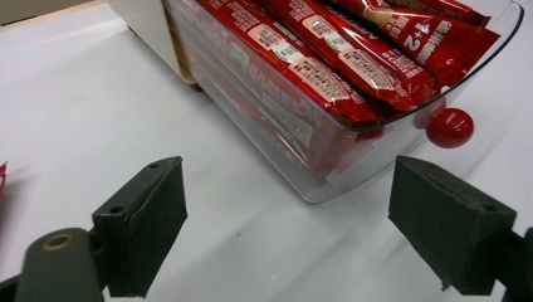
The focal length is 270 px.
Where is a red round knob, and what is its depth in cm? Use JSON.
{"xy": [450, 128], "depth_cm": 11.3}
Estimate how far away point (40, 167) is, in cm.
15.6
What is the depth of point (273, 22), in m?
0.146
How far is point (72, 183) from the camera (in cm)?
14.8
